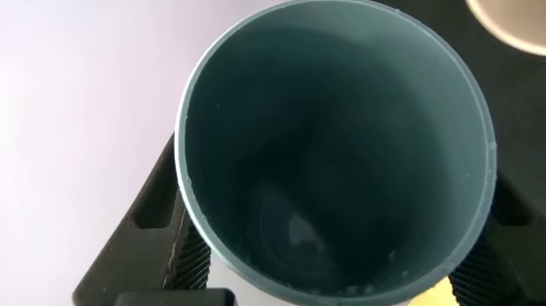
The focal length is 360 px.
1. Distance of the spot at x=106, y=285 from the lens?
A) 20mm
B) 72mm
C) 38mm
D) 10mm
B
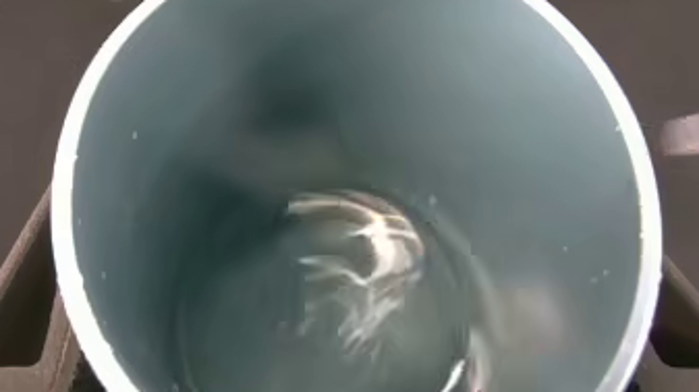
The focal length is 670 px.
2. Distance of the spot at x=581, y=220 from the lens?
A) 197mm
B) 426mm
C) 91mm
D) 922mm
C
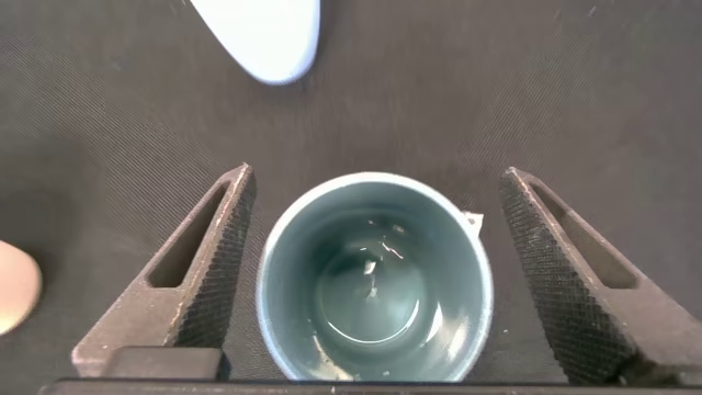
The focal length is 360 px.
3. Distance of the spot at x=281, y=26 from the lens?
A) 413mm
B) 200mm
B
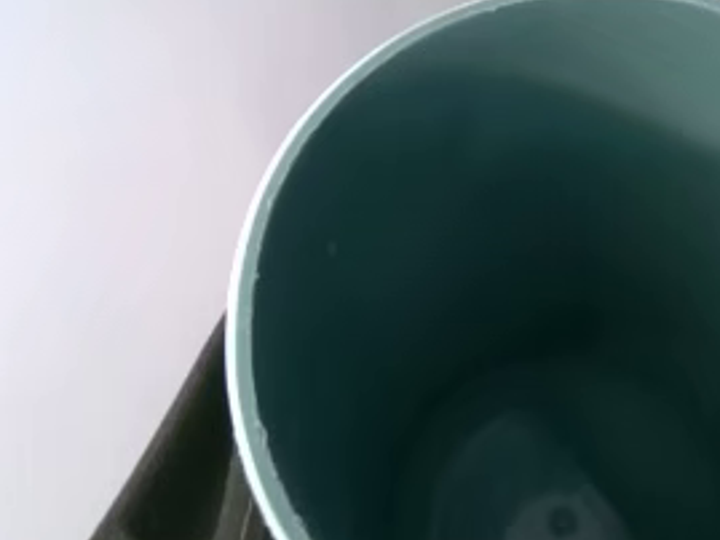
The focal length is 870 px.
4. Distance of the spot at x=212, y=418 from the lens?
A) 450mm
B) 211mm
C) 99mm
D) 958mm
C
